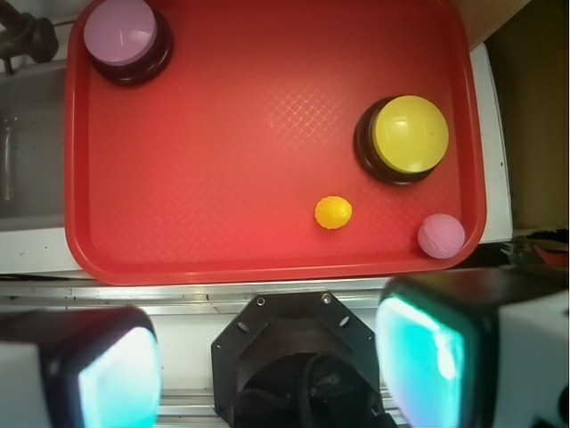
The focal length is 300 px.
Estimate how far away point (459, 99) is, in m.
0.30
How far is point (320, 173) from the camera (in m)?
0.30
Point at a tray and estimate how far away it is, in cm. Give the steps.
Location: (200, 167)
Edges: (65, 144), (478, 133)
Size in pixels = √((478 − 65)² + (144 − 133)²) = 413 px
True size ≈ 42.0 cm
Depth = focal length × true size / size in pixels = 300 × 42.0 / 413 = 30.5 cm
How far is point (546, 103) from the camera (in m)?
0.26
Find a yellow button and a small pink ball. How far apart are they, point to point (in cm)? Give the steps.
Yellow button: pixel (411, 133), depth ≈ 26.0 cm
Small pink ball: pixel (442, 232), depth ≈ 26.9 cm
Gap in the image plane ≈ 9.6 cm
Depth gap = 26.9 − 26.0 = 0.9 cm
Total distance = √(gap in the image plane² + depth gap²) = √(9.6² + 0.9²) = 9.6 cm
